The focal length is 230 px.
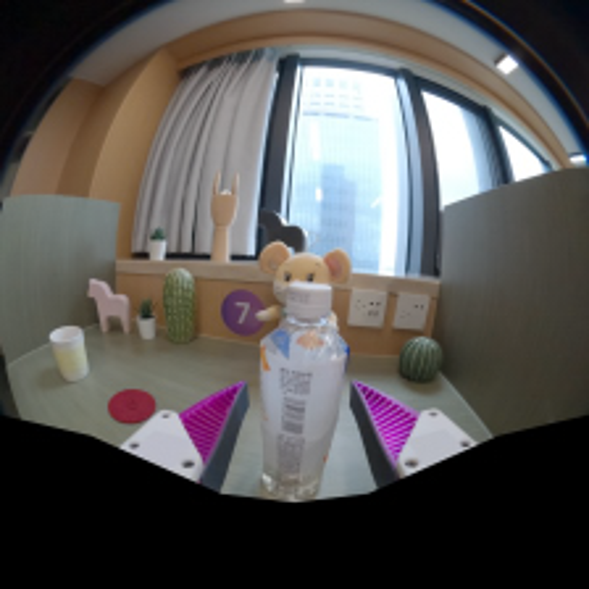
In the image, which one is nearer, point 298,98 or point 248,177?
point 248,177

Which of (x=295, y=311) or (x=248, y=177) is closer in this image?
(x=295, y=311)

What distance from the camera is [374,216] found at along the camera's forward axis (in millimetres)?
1108

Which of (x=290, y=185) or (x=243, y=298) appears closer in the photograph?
(x=243, y=298)

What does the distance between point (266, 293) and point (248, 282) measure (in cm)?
5.3

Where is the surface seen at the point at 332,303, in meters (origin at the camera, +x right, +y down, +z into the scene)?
(0.088, 0.024, 0.537)

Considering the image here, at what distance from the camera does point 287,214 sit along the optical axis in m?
1.091

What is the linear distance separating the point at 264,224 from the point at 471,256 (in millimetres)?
512

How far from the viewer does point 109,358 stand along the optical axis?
36.5 cm

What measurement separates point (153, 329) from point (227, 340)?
208mm

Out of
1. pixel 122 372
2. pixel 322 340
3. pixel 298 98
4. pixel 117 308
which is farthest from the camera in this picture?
pixel 298 98

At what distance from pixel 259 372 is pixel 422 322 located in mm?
406

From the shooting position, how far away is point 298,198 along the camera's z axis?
3.596 feet

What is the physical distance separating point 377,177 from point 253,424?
1.233m

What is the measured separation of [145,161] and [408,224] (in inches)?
57.82

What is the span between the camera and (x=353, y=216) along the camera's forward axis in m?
1.110

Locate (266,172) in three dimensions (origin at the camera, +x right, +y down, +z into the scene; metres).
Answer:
(-0.133, -0.573, 0.974)

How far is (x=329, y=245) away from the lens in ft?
3.743

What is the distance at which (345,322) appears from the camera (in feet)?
1.767

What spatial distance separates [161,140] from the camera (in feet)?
2.527

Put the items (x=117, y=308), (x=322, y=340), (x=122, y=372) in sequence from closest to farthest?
(x=322, y=340)
(x=122, y=372)
(x=117, y=308)

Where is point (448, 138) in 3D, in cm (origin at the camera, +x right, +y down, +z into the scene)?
(95.4, -96.8, 90.9)

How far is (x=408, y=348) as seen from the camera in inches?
16.68
